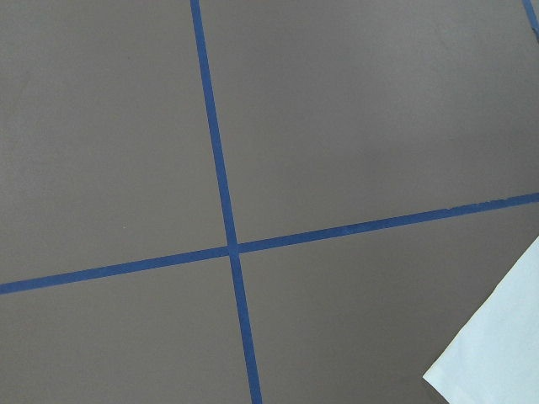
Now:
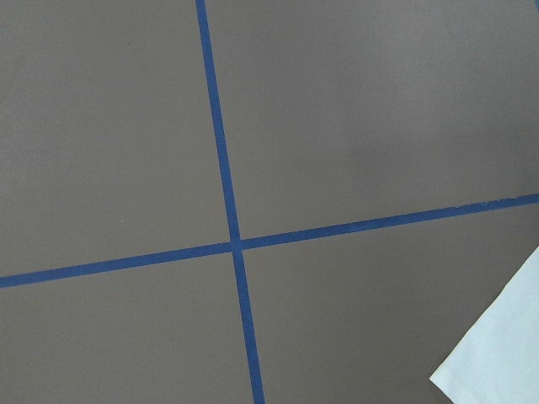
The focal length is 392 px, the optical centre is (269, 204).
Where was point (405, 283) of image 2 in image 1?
[398, 284]
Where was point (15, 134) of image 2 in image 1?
[22, 146]
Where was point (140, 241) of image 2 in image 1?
[141, 247]
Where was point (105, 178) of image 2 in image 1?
[107, 187]
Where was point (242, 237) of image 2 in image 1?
[238, 241]
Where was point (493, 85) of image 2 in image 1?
[483, 89]
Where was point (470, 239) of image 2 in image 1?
[462, 240]
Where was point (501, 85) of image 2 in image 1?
[491, 89]
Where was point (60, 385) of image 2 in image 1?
[66, 385]
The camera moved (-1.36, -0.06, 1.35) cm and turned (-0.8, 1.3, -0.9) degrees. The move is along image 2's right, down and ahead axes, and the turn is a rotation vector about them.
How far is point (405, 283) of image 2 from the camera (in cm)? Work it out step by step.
Same point in image 1: (398, 284)
Lens distortion: small
With the camera's turn undone = (398, 284) rotated by (0.8, -1.3, 0.9) degrees = (387, 280)
Parallax in x = 387 - 405 = -18 px
Pixels from centre = 387 - 269 = 118 px
Depth = (focal length · move right - pixels from centre · move ahead) / parallax = (392 · (-1.36) - 118 · 1.35) / (-18) = (-533.12 - 159.3) / (-18) = -692.42 / (-18) = 38.5 cm
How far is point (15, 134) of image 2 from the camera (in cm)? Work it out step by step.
Same point in image 1: (22, 146)
Lens distortion: small
With the camera's turn undone = (22, 146) rotated by (0.8, -1.3, 0.9) degrees = (10, 135)
Parallax in x = 10 - 15 = -5 px, too small to triangulate
Depth ≈ 39.1 cm
